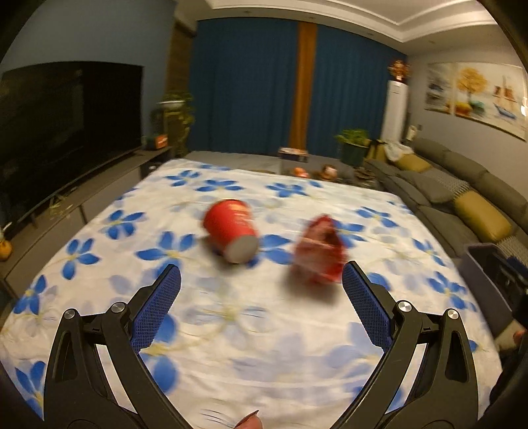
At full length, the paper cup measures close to 95 millimeters.
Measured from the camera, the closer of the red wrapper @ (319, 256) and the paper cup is the red wrapper.
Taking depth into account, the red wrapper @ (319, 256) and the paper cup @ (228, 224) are 126 millimeters apart.
